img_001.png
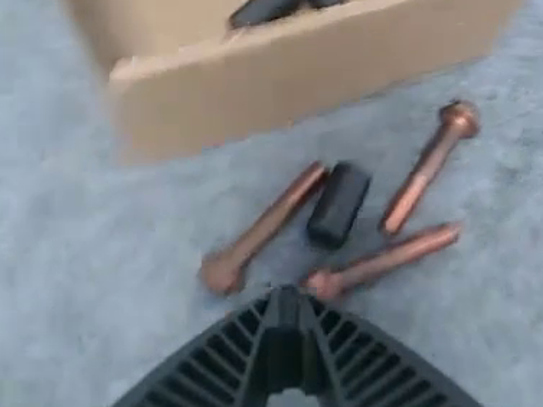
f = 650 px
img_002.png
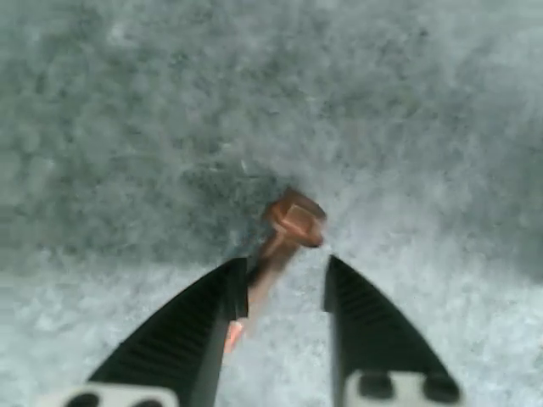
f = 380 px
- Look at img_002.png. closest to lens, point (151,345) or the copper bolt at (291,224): point (151,345)
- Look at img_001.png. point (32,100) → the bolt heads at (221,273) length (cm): 12
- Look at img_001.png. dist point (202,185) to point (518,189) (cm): 15
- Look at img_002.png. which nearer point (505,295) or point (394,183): point (394,183)
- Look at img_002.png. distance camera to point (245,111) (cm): 11
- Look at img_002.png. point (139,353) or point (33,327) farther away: point (33,327)
